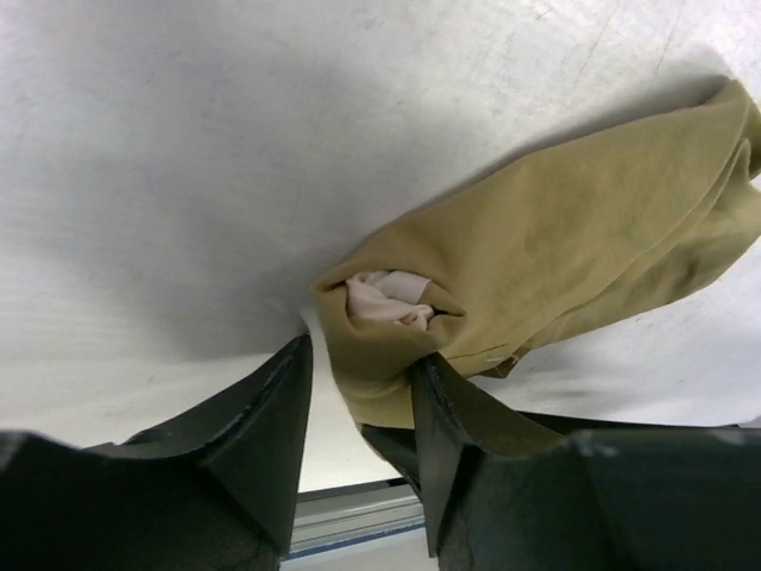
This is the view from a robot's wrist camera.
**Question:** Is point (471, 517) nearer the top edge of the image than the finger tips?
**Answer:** No.

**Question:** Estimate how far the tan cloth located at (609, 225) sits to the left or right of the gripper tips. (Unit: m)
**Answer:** Right 0.072 meters.

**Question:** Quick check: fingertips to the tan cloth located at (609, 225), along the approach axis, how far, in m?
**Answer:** 0.021 meters.

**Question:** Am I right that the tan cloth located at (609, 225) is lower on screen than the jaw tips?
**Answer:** No.

